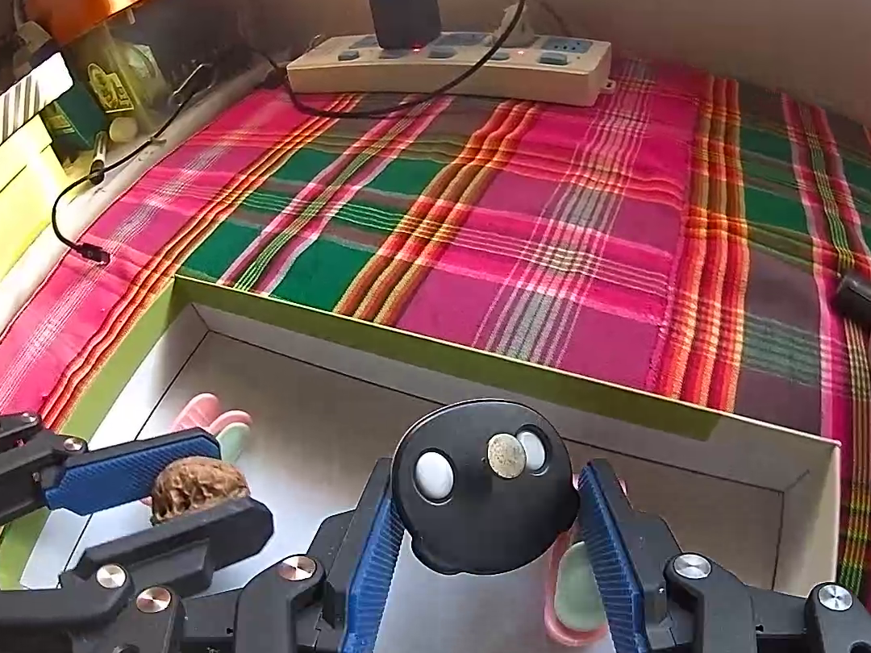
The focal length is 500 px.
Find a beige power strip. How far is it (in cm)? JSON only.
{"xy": [569, 72], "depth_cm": 28.0}
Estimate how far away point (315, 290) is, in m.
0.209
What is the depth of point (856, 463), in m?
0.140
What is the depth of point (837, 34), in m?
0.254
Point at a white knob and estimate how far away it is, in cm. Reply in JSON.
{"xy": [435, 479], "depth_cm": 10.8}
